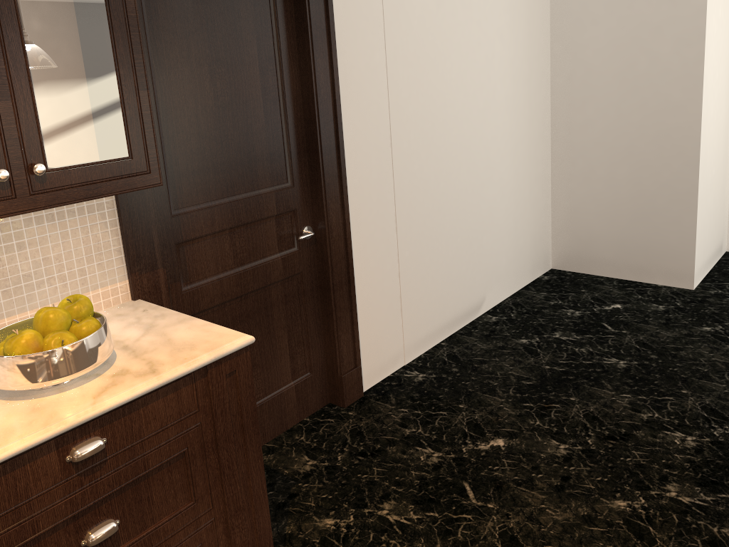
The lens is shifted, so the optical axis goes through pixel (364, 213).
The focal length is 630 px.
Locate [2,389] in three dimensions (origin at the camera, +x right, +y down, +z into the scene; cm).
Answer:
(-88, 43, 153)

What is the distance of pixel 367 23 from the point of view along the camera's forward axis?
307 cm

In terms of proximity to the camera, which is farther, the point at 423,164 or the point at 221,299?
the point at 423,164

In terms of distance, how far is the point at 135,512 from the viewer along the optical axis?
163 centimetres

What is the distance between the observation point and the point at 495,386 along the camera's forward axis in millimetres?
3261

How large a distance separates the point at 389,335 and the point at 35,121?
2.24 meters

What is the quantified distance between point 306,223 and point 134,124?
123 centimetres

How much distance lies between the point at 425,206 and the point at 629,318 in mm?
1557

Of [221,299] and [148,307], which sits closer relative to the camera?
[148,307]

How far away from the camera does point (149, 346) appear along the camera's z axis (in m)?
1.81

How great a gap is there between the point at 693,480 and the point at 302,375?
5.63 ft

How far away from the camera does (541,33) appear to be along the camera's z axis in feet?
14.8

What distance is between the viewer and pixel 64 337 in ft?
5.18

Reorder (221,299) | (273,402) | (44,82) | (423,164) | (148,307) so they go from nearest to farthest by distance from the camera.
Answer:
(44,82) → (148,307) → (221,299) → (273,402) → (423,164)

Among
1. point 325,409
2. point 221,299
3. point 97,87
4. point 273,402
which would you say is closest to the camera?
point 97,87

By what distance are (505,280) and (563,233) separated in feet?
2.60

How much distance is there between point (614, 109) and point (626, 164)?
404 millimetres

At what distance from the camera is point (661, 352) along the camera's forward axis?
3.50m

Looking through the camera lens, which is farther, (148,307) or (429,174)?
(429,174)

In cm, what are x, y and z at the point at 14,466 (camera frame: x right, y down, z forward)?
(-77, 55, 138)

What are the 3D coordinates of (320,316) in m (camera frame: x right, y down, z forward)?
(-0.22, 0.51, 3.10)

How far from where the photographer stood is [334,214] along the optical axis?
2.99 metres

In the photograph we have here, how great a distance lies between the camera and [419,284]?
3.61 meters
